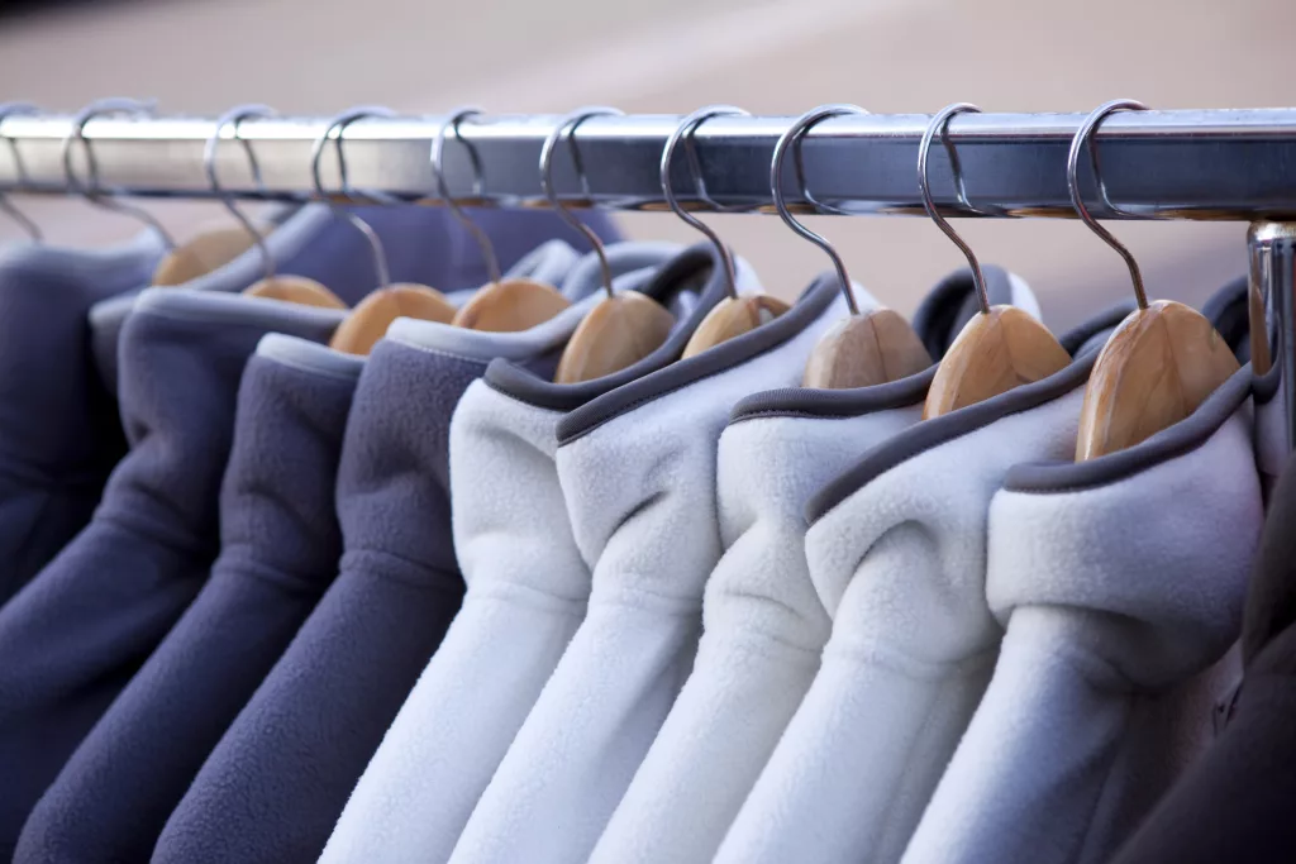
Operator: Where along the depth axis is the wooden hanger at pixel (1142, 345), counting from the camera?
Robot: 69.8 cm
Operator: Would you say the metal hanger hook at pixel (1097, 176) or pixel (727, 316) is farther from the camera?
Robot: pixel (727, 316)
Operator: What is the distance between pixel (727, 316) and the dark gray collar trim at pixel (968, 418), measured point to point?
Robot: 14.9 cm
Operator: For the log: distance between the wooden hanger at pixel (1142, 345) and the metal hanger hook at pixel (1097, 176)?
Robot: 5.6 cm
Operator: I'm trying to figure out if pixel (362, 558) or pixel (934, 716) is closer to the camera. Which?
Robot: pixel (934, 716)
